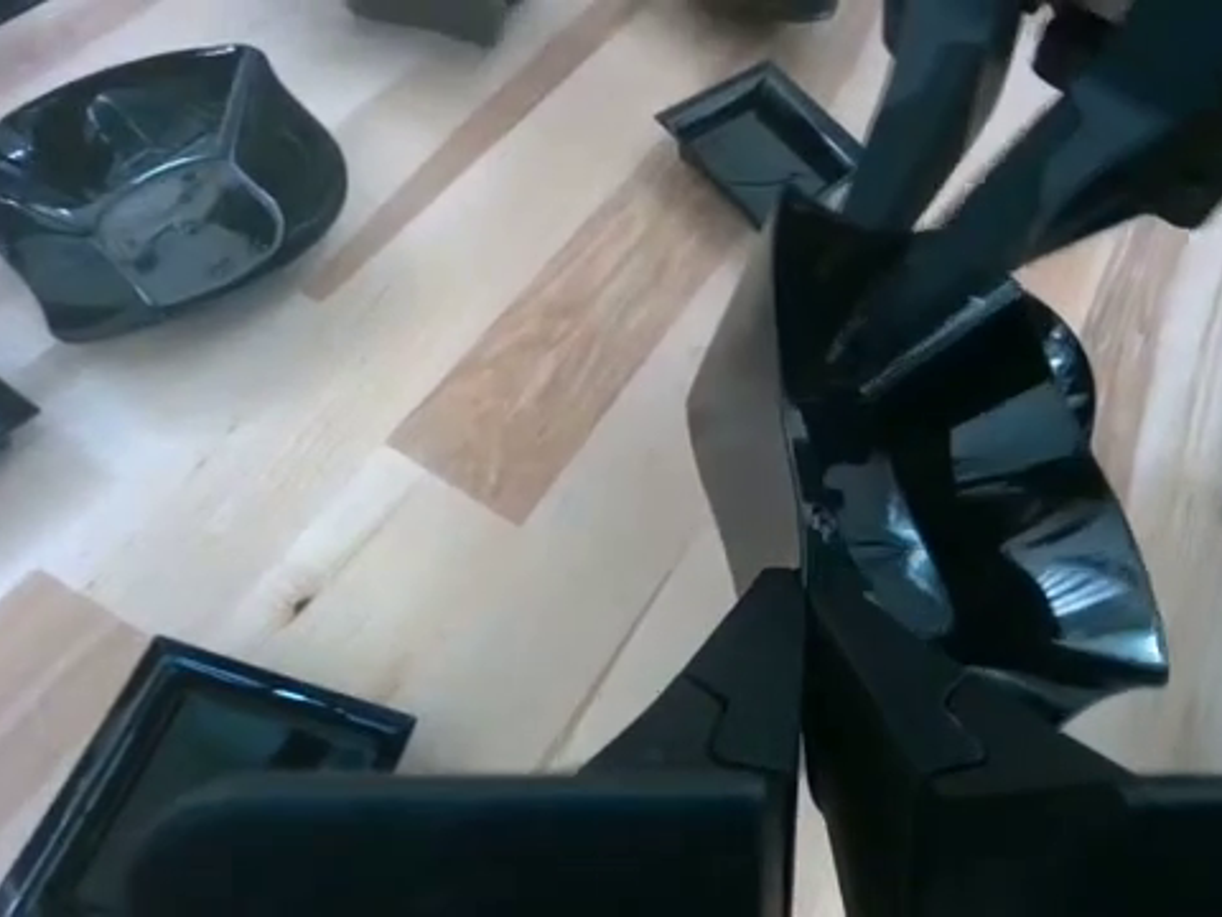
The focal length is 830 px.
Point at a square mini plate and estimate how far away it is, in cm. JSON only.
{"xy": [762, 141], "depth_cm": 32.0}
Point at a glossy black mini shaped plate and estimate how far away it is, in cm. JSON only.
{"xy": [156, 179], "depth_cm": 23.4}
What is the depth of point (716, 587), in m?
0.245
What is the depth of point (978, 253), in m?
0.138
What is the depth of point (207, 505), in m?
0.218
